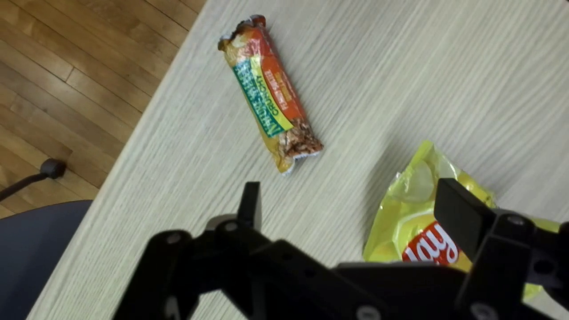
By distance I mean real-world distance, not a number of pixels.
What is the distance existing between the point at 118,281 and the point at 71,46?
1003mm

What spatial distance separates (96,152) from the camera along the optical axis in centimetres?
108.2

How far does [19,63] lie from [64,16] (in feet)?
0.698

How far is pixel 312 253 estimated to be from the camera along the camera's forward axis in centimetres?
31.5

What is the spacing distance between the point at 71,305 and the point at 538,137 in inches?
18.83

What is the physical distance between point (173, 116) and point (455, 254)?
0.265 m

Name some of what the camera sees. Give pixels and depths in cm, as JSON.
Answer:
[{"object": "snack bar", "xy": [270, 95], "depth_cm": 26.9}, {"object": "yellow chip bag", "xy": [414, 222], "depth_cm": 25.7}]

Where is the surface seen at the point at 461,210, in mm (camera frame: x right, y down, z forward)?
(72, 22, 134)

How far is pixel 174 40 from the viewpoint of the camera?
1028 mm

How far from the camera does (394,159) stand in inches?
11.83

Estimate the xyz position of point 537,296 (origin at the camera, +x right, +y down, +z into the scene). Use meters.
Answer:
(0.241, 0.135, 0.313)

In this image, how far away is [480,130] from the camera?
0.295m

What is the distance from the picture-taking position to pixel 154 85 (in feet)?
3.446

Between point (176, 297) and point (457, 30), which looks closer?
point (176, 297)

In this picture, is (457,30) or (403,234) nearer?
(403,234)

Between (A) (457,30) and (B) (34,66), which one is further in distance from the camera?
(B) (34,66)

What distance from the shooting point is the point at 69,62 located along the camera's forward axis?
104.5 centimetres

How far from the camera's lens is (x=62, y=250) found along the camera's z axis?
603 mm
